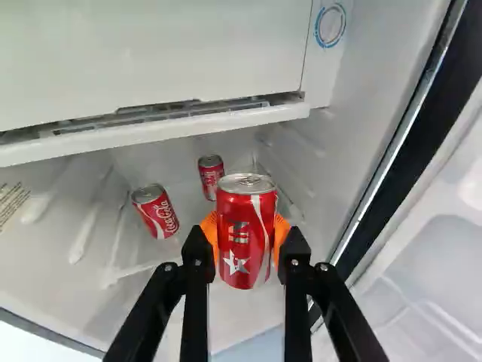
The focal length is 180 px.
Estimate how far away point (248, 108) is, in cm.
21.6
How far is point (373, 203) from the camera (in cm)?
24.0
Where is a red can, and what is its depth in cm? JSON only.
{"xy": [151, 200], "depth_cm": 30.8}
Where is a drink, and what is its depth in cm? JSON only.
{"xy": [209, 165], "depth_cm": 39.0}
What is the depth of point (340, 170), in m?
0.27
